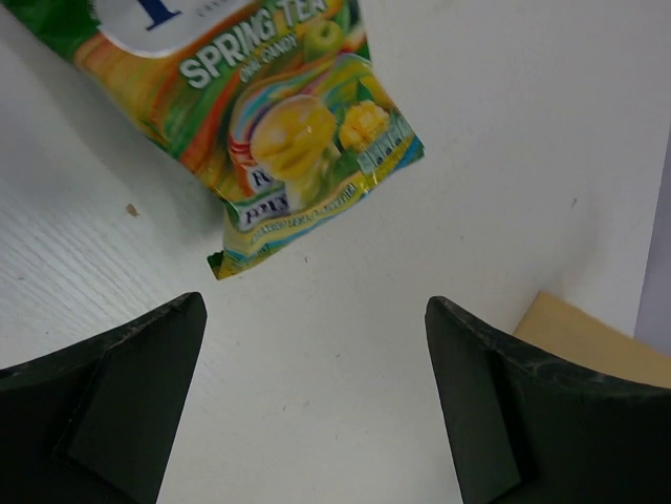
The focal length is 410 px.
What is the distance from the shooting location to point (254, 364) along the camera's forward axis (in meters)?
0.27

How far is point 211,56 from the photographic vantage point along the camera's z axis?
0.15m

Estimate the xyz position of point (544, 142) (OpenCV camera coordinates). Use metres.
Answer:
(0.184, -0.096, 0.346)

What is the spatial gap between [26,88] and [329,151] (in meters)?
0.12

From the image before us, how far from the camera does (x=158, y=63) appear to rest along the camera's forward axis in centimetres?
14.2

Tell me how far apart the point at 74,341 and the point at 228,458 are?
0.495 feet

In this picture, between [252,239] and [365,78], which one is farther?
[365,78]

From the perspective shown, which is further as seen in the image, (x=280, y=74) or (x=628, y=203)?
(x=628, y=203)

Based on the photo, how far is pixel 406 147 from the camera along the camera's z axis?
0.23m

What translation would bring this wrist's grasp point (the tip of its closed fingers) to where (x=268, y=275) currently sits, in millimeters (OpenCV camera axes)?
(-30, -5, 101)

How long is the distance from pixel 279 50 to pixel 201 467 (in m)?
0.27

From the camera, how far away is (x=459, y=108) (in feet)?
0.91

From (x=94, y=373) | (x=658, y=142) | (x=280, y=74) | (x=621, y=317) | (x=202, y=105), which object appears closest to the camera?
(x=94, y=373)

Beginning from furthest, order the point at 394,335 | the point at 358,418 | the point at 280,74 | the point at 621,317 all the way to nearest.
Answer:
the point at 621,317, the point at 358,418, the point at 394,335, the point at 280,74

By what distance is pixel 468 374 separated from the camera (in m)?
0.10

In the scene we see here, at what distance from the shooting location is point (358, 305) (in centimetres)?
30.5

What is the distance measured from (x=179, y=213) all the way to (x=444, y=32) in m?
0.19

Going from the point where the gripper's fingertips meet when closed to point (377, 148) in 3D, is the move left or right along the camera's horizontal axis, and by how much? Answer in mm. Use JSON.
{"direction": "right", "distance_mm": 32}

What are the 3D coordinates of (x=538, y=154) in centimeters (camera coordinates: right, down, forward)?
(18.0, -8.6, 34.8)

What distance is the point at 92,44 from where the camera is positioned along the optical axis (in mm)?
137

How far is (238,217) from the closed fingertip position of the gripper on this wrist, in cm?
5.1

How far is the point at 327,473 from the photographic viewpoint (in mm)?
378

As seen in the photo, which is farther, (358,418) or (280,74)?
(358,418)

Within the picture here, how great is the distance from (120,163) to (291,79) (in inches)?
3.33

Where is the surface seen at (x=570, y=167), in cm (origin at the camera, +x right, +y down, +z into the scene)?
(23.0, -8.3, 38.5)

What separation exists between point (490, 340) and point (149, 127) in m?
0.13

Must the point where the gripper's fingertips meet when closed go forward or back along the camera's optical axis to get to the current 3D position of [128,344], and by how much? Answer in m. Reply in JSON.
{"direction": "back", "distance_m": 0.054}
